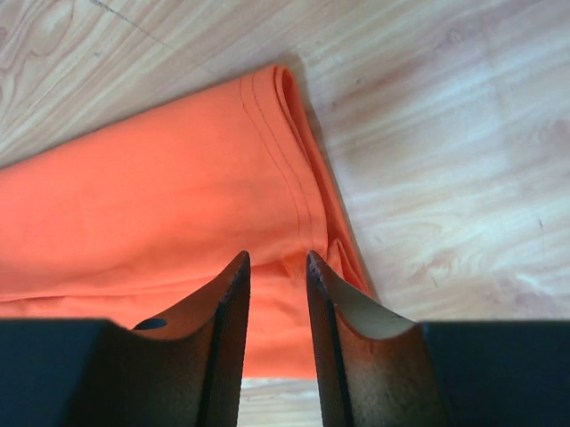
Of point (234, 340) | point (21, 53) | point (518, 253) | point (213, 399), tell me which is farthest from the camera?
point (21, 53)

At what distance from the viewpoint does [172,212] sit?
216 mm

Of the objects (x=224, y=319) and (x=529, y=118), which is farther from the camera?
(x=529, y=118)

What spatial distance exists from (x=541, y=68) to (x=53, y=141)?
0.854ft

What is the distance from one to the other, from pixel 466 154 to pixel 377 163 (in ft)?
0.13

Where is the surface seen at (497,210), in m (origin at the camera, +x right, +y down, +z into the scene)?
(0.103, -0.001, 0.163)

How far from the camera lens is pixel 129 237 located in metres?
0.23

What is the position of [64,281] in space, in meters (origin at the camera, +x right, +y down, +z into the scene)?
(-0.172, 0.055, 0.271)

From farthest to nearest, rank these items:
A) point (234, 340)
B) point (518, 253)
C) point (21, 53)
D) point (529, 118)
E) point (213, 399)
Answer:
point (21, 53) > point (518, 253) > point (529, 118) > point (234, 340) > point (213, 399)

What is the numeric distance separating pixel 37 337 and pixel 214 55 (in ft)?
0.51

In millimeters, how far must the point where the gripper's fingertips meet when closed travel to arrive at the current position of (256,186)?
55

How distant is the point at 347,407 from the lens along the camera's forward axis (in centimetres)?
6.8

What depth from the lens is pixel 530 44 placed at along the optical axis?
127 millimetres

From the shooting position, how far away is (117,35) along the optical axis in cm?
17.0

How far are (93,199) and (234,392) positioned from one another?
7.36 inches

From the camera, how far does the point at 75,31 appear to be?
175 mm

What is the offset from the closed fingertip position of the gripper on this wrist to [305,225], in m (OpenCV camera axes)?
(0.015, -0.013, 0.039)

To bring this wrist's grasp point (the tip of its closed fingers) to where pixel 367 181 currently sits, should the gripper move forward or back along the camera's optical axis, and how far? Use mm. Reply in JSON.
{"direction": "forward", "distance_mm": 24}

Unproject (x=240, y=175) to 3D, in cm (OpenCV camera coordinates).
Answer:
(-2.2, -2.0, 18.9)

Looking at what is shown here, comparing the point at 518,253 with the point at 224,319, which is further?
the point at 518,253

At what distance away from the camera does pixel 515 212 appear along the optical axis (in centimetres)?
16.1

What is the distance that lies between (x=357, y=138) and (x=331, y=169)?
0.068 feet

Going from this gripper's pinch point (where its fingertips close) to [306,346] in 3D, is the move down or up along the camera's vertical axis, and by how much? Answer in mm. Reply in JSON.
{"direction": "down", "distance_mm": 73}

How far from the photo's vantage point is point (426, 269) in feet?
0.62

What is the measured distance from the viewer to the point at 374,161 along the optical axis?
0.549ft

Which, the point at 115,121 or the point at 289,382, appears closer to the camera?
the point at 115,121

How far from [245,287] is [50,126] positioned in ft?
0.60
